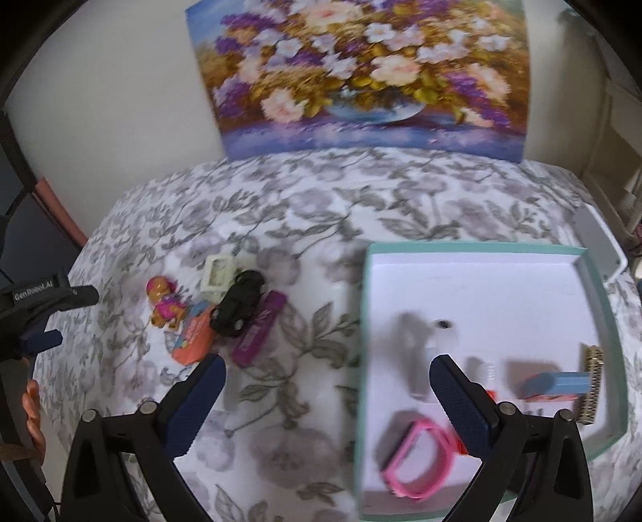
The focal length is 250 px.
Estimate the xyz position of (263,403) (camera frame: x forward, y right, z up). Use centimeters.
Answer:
(19.3, -5.4, -10.6)

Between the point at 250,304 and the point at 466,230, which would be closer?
the point at 250,304

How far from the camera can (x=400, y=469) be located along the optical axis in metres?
0.142

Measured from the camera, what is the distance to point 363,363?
0.173m

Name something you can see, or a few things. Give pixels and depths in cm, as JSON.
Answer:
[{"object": "black toy car", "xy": [237, 305], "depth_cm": 22.4}, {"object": "purple bar", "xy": [261, 327], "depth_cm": 22.4}, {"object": "teal-rimmed tray", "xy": [366, 362], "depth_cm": 17.5}, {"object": "flower-print bedcover", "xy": [305, 224], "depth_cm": 29.8}, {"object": "pink wristband", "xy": [417, 457], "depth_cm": 14.4}]

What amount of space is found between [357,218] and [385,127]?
0.205m

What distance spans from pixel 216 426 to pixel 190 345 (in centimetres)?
8.3

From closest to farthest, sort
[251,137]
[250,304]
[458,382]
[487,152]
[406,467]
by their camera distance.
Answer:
[458,382]
[406,467]
[250,304]
[487,152]
[251,137]

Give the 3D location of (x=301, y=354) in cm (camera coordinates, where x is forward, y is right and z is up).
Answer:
(21.3, -2.1, -6.4)

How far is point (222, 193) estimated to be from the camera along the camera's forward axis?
38.8 cm

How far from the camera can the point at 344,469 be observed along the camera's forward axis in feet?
0.499

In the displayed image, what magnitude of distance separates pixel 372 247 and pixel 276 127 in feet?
1.087

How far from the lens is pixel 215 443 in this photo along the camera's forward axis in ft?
0.575

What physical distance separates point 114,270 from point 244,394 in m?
0.392

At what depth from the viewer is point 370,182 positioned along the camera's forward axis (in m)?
0.324

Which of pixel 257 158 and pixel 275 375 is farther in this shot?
pixel 257 158

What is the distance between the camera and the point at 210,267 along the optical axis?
25.3 cm

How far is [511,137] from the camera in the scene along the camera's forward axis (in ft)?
0.923
